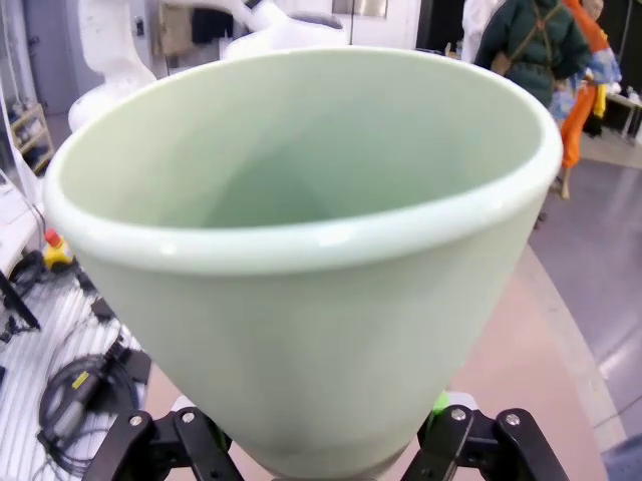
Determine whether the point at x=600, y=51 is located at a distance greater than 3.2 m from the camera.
no
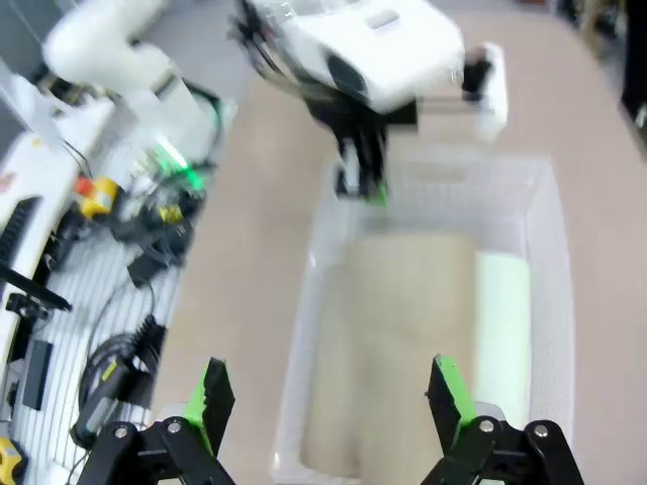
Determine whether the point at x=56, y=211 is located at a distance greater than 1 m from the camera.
no
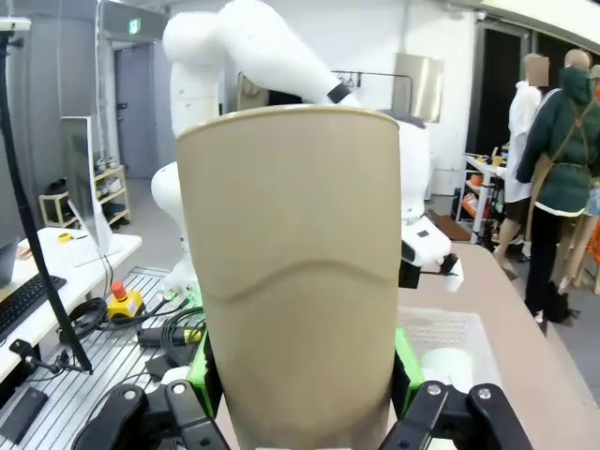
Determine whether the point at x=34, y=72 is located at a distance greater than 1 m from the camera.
yes
